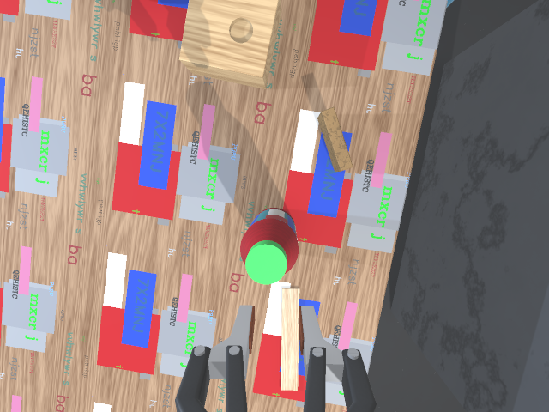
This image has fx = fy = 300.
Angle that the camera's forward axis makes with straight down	7°
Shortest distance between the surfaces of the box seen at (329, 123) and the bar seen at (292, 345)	0.144 metres
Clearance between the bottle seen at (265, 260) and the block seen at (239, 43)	0.133 metres
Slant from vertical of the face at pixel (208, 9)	90°
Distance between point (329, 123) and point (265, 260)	0.158 metres
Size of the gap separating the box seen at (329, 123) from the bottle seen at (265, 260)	0.071 metres
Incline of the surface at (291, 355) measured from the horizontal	0°
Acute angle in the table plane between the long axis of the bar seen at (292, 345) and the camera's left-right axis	90°
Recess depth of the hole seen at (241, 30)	0.006 metres
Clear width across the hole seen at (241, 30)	0.023 metres
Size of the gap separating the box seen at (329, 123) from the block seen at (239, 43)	0.066 metres
